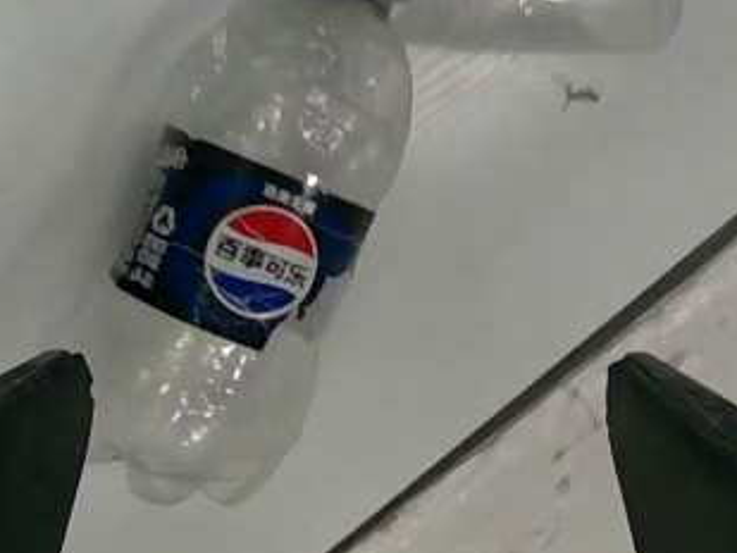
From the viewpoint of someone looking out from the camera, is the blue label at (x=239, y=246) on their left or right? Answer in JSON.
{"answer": "left"}

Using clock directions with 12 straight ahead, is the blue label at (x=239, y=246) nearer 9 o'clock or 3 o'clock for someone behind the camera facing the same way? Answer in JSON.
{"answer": "9 o'clock"}

